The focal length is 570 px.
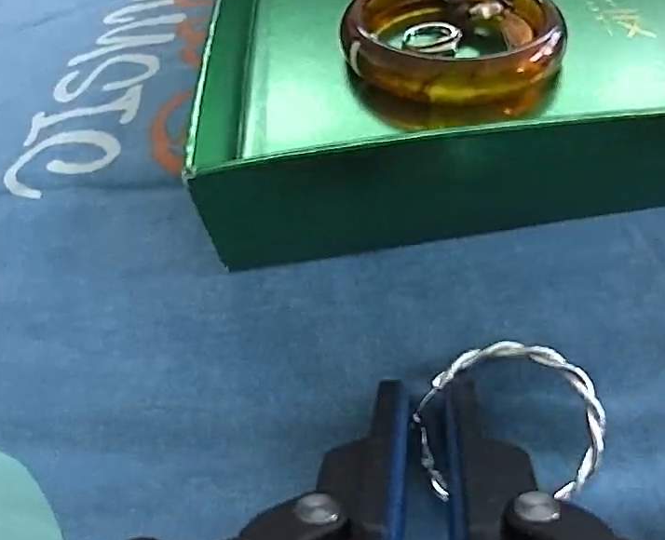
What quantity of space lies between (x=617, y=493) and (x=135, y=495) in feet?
0.34

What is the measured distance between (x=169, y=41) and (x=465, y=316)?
0.551 ft

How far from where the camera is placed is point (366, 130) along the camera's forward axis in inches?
6.58

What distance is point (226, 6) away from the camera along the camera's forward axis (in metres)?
0.17

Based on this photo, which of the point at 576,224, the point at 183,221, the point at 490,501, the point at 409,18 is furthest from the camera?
the point at 409,18

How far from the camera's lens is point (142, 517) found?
4.58 inches

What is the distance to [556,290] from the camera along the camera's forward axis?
12.8 cm

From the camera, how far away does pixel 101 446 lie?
0.13 m

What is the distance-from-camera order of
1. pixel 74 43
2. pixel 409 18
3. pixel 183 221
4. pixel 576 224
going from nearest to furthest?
pixel 576 224 → pixel 183 221 → pixel 409 18 → pixel 74 43

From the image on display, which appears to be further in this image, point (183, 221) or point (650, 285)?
point (183, 221)

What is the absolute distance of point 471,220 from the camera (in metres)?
0.14

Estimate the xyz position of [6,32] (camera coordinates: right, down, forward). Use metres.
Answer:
(-0.191, -0.129, 0.267)

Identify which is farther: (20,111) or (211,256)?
(20,111)

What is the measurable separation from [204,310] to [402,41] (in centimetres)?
11.3

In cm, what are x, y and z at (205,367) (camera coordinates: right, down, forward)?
(-3.1, 2.3, 13.3)

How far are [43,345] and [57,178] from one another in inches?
2.46

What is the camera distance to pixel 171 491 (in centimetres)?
11.9

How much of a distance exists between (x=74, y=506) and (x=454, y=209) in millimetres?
117

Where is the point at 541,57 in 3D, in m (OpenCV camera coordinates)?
(0.063, -0.066, 0.159)

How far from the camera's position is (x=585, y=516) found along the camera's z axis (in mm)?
71

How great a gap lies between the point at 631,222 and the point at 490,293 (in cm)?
4.5

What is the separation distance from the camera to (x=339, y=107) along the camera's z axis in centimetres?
17.5

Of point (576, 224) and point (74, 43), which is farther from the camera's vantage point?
point (74, 43)
